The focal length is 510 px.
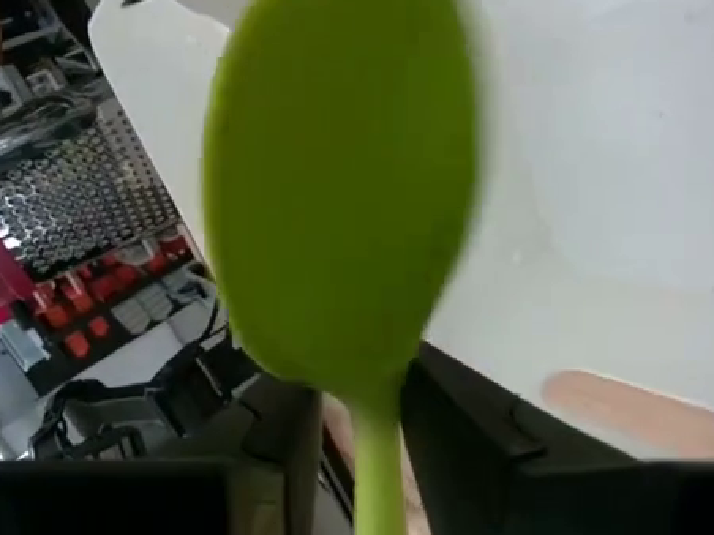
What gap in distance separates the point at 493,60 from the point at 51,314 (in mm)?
2319

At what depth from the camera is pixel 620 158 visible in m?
0.184

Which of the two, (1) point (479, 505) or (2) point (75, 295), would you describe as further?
(2) point (75, 295)

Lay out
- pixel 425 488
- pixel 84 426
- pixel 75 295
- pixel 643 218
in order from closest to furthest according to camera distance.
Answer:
pixel 425 488
pixel 643 218
pixel 84 426
pixel 75 295

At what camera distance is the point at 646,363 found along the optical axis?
0.225m

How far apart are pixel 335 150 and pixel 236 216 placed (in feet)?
0.062

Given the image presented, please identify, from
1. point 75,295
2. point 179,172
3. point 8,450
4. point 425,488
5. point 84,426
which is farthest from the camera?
point 8,450

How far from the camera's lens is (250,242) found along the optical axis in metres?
0.080

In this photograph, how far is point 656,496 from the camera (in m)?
0.039

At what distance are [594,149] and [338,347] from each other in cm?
14.5

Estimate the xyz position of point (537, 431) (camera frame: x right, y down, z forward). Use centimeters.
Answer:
(2.2, 2.1, 6.6)

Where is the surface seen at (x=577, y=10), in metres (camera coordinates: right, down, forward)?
(0.068, -0.080, 0.166)

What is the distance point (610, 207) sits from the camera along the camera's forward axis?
0.644 ft

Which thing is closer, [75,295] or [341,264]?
[341,264]

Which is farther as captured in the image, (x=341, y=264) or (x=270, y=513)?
(x=341, y=264)

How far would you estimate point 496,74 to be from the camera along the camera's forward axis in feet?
0.659

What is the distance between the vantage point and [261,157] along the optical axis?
78mm

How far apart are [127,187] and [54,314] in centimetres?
204.3

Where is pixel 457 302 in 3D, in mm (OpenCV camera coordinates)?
(57, 20, 304)

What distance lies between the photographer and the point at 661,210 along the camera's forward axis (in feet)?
0.601

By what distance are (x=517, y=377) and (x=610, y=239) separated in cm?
12.1

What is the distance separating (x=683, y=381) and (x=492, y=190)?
4.25 inches

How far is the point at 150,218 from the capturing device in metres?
0.403
